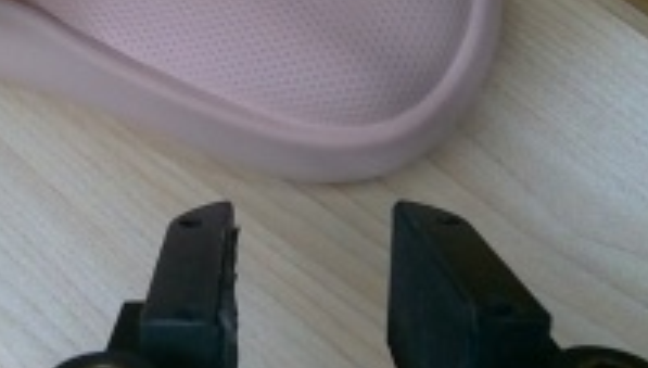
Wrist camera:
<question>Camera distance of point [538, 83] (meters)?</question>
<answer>0.210 meters</answer>
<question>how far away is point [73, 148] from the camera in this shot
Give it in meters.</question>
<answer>0.205 meters</answer>
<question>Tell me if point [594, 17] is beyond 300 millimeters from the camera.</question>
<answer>No</answer>
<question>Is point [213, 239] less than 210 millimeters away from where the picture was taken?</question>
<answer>Yes</answer>
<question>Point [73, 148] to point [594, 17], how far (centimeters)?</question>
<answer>15.6 centimeters</answer>
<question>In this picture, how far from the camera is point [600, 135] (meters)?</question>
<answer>0.209 meters</answer>
